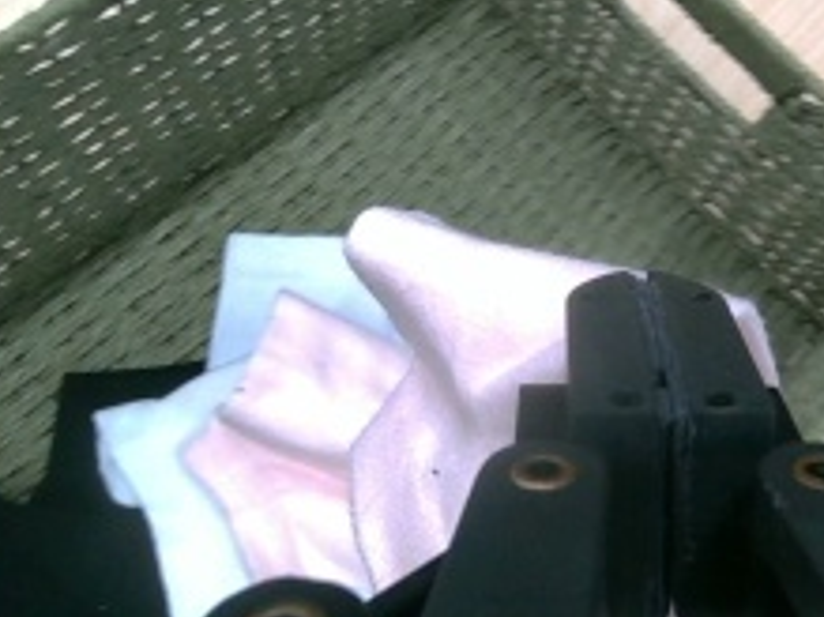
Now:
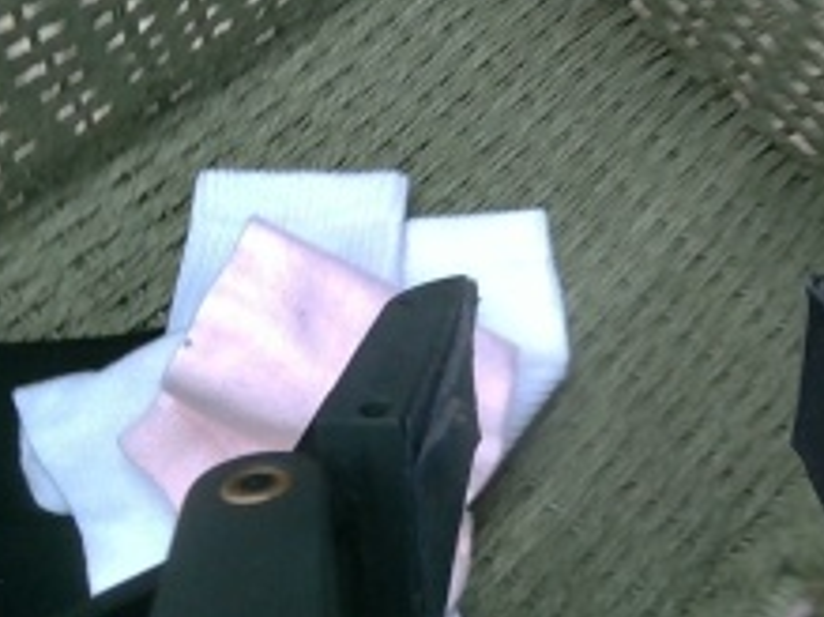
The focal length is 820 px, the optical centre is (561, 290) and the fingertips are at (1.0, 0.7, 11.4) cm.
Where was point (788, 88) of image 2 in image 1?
[703, 169]
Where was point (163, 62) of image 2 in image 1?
[199, 143]
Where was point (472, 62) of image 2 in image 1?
[449, 137]
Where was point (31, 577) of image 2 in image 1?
[121, 555]
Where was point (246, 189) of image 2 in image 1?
[267, 250]
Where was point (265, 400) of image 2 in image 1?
[295, 430]
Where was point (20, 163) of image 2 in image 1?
[87, 226]
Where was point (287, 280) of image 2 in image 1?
[310, 340]
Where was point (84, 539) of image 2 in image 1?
[153, 527]
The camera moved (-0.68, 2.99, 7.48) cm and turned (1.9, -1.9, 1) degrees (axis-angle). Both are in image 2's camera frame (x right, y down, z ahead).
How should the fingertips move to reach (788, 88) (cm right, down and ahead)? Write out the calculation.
Same point in image 1: (703, 169)
Lens distortion: small
With the camera's turn undone = (703, 169) rotated by (-1.9, 1.9, -1) degrees = (729, 193)
Parallax in y = 193 − 88 = 105 px
Pixels from centre = 193 − 290 = -97 px
Depth = (focal length × move down − pixels from centre × move ahead) ÷ parallax = (820 × 2.99 − (-97) × 7.48) ÷ 105 = (2451.8 − (-725.56)) ÷ 105 = 3177.36 ÷ 105 = 30.3 cm
Right of the camera = (x − centre x) × depth ÷ focal length = (788 − 561) × 30.3 ÷ 820 = 8.4 cm
Down from the camera = (y − centre y) × depth ÷ focal length = (88 − 290) × 30.3 ÷ 820 = -7.5 cm
Offset = (right, down, depth) − fingertips = (8.4, -7.5, 30.3) − (1.0, 0.7, 11.4) = (7.4, -8.2, 18.9) cm
If I closed now, would that point be between the fingertips? no
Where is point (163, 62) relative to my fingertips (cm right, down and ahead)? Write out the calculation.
Same point in image 1: (199, 143)
Lens distortion: small
With the camera's turn undone = (199, 143) rotated by (-1.9, 1.9, -1) degrees = (231, 179)
Parallax in y = 179 − 62 = 117 px
Pixels from centre = 179 − 290 = -111 px
Depth = (focal length × move down − pixels from centre × move ahead) ÷ parallax = (820 × 2.99 − (-111) × 7.48) ÷ 117 = (2451.8 − (-830.28)) ÷ 117 = 3282.08 ÷ 117 = 28.1 cm
Right of the camera ≈ -13.7 cm
Down from the camera ≈ -7.9 cm
Offset = (right, down, depth) − fingertips = (-13.7, -7.9, 28.1) − (1.0, 0.7, 11.4) = (-14.7, -8.6, 16.7) cm
If I closed now, would that point be between the fingertips? no
